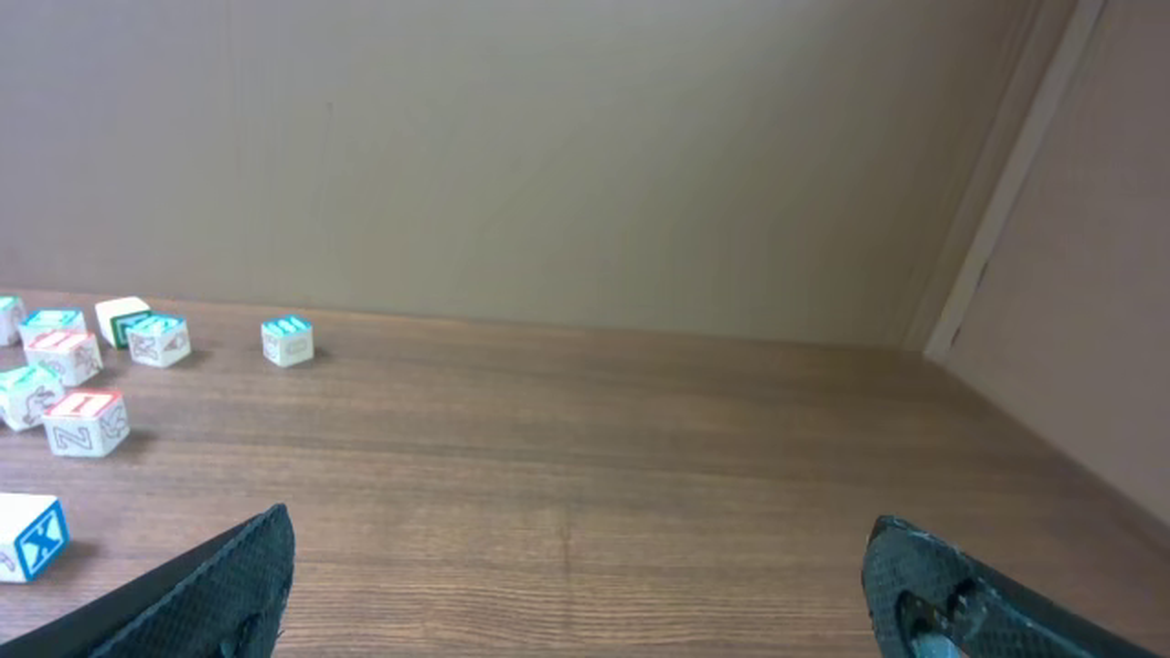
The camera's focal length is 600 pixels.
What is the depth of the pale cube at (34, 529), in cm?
28.5
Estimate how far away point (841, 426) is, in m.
0.532
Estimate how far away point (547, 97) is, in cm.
55.9
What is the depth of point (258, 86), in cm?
52.3
